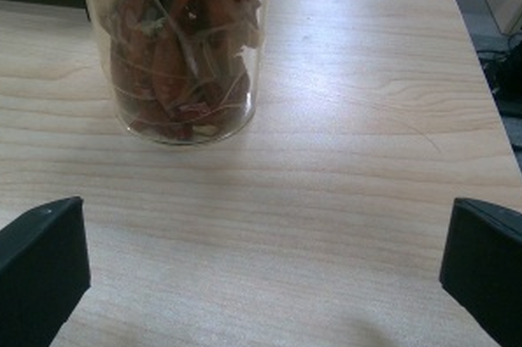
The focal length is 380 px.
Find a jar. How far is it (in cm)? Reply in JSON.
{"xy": [177, 23], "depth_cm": 11.8}
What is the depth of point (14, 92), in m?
0.17
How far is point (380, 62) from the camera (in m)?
0.20
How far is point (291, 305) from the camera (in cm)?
11.6
